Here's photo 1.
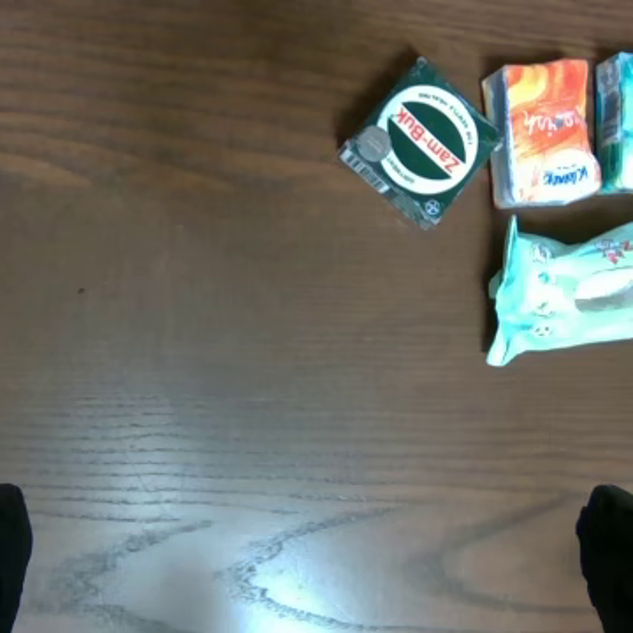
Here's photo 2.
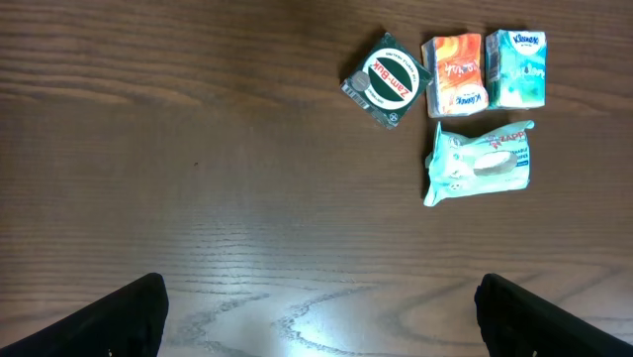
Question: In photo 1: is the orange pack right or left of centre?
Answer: Right

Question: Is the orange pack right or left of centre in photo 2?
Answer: Right

